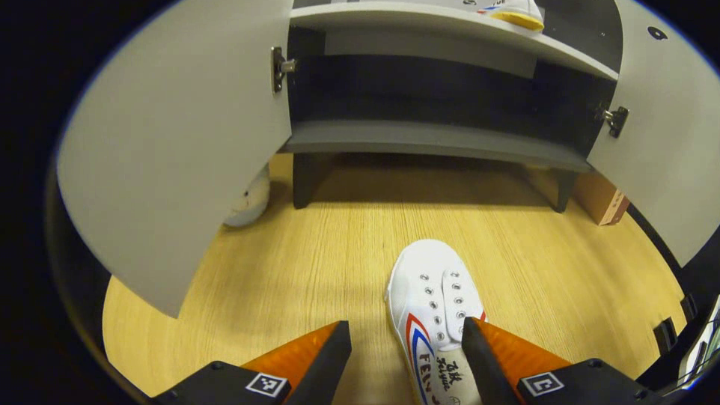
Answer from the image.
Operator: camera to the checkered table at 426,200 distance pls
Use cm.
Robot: The camera can't see the checkered table from here.
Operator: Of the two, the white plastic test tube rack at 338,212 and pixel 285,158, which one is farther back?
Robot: I can't see the white plastic test tube rack here.
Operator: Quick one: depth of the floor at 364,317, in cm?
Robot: 22.2 cm
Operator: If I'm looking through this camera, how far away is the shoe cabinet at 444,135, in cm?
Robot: 28.1 cm
